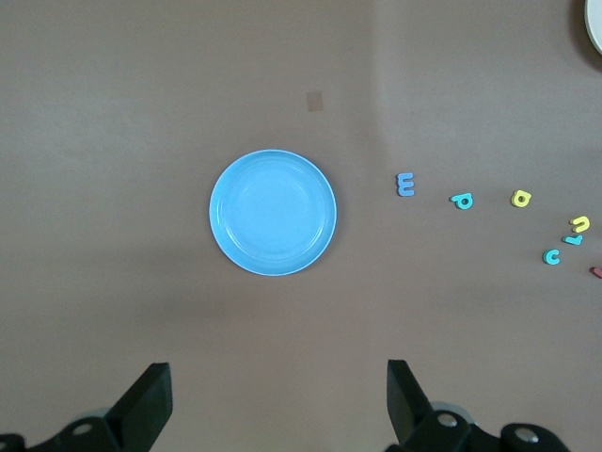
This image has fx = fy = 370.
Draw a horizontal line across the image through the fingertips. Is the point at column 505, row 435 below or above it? Below.
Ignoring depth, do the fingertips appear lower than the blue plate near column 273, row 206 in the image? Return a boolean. True.
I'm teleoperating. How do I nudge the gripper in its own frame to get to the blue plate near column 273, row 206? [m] 0.040 metres to the left, 0.062 metres up, 0.430 metres forward.
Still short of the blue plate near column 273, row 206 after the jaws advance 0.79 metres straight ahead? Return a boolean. False
